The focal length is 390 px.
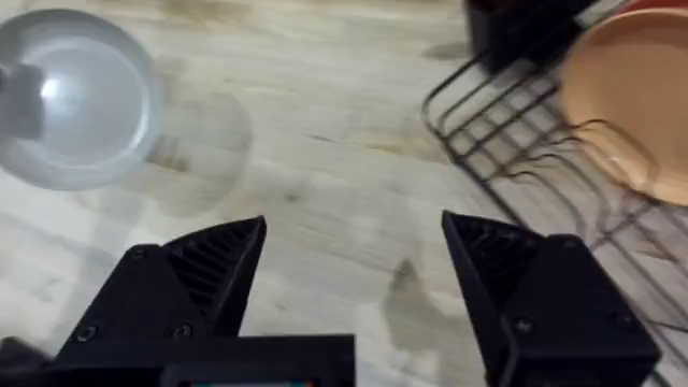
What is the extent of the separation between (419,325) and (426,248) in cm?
8.0

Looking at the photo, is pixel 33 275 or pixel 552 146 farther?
pixel 33 275

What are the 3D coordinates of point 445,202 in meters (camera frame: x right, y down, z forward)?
(0.108, 0.016, 0.438)

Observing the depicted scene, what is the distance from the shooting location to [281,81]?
0.542m

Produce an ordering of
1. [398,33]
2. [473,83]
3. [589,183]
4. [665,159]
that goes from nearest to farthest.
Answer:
[665,159], [589,183], [473,83], [398,33]

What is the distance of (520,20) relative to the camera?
37.2cm

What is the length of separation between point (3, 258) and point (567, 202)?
77.7 centimetres

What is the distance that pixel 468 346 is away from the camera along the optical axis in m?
0.394

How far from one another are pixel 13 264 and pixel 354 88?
569 mm

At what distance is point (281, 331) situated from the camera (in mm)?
453

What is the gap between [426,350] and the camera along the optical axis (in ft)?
1.324

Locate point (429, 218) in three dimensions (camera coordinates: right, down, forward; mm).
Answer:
(90, 34, 438)

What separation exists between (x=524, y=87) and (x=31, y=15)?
19.92 inches

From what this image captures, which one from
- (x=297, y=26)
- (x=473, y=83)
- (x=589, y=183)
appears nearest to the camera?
(x=589, y=183)

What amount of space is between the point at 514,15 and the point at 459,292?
0.904 feet

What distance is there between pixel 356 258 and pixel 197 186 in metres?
0.245

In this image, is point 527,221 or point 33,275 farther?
point 33,275

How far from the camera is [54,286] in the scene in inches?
21.88

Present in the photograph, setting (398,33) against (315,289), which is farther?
(398,33)

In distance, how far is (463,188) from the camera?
0.436 meters

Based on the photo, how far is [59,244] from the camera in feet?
1.879

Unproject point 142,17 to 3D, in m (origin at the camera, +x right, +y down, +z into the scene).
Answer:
(-0.342, -0.283, 0.651)

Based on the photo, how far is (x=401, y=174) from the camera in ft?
1.510
